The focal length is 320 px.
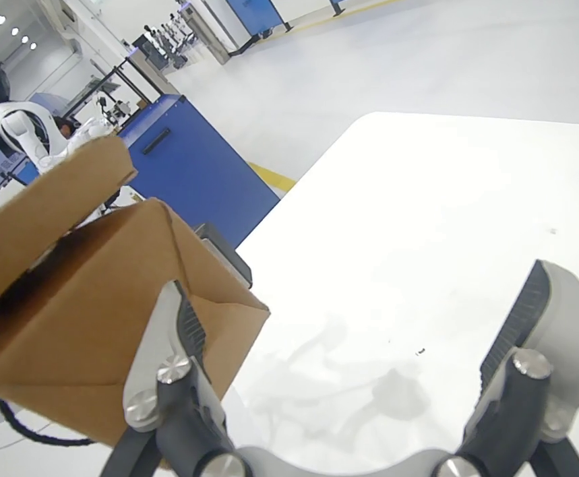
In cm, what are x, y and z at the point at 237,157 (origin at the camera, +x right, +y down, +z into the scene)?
(-21.7, -36.9, 155.7)

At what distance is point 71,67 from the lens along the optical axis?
19.210 feet

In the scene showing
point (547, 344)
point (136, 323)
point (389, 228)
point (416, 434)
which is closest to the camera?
point (547, 344)

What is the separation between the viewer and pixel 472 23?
216.2 centimetres

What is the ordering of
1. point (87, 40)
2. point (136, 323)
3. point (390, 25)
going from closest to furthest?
point (136, 323) → point (390, 25) → point (87, 40)

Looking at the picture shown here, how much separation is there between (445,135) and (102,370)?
59.7 cm

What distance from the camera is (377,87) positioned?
235.5cm

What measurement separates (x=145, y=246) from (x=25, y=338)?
1.85 inches

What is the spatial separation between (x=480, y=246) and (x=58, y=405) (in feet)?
1.387

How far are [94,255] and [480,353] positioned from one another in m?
0.345

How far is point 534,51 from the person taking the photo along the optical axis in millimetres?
1597

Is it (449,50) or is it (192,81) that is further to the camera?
(192,81)

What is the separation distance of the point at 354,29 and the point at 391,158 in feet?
11.824

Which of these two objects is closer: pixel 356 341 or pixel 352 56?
pixel 356 341

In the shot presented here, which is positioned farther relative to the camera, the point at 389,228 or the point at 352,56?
the point at 352,56

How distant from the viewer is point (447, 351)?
1.067 feet

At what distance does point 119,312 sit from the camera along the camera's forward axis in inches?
4.88

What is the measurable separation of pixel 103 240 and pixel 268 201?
1656mm

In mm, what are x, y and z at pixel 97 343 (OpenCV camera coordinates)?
(-67, 37, 118)

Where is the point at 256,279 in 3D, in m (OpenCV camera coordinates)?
(-0.053, 0.077, 0.611)

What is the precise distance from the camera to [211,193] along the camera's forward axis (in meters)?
1.556

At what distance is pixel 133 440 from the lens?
0.078m

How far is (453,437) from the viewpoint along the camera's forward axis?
271 mm
